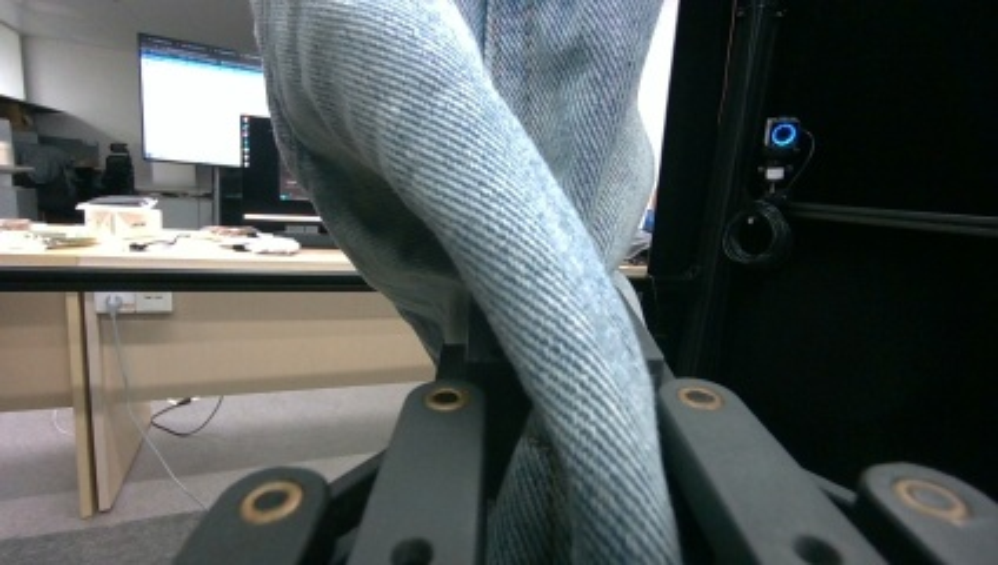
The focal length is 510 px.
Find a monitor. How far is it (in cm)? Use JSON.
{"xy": [203, 88], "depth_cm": 402.6}
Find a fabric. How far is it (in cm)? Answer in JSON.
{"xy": [462, 142], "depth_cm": 7.0}
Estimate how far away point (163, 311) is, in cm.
141.0
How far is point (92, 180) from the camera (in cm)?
474.7
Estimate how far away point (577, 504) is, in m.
0.064
